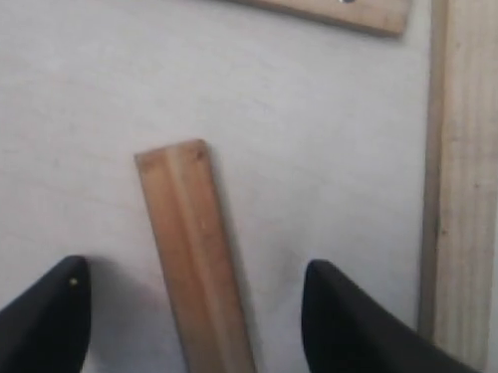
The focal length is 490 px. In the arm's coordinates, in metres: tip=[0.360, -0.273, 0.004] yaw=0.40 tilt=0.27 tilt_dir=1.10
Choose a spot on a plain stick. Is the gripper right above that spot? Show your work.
Plain stick: pixel (461, 165)
Where the gripper would land: (193, 278)
Gap right in the picture ≈ 0.075 m
Gap up in the picture ≈ 0.028 m
Picture right, in the arm's axes = (cos(yaw), sin(yaw)) = (cos(0.40), sin(0.40)) = (0.921, 0.389)
Picture up, in the arm's axes = (-sin(yaw), cos(yaw)) = (-0.389, 0.921)
Move = gap right × picture right + gap up × picture up = 0.075 × (0.921, 0.389) + 0.028 × (-0.389, 0.921) = (0.058, 0.055) m
Target = tip + move = (0.360, -0.273) + (0.058, 0.055) = (0.418, -0.218) m
Length of the move = √(0.058² + 0.055²) = 0.080 m
Lined up (within 0.02 m)? 0.080 ≥ 0.02, so no
